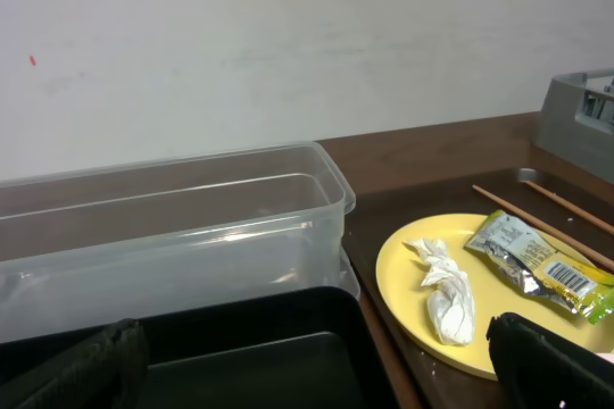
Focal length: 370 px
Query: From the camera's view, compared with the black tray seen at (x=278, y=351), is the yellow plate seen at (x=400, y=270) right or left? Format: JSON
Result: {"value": "right"}
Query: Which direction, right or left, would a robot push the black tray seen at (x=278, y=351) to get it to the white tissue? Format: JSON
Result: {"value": "right"}
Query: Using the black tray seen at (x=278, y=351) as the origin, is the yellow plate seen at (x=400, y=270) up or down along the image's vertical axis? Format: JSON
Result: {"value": "up"}
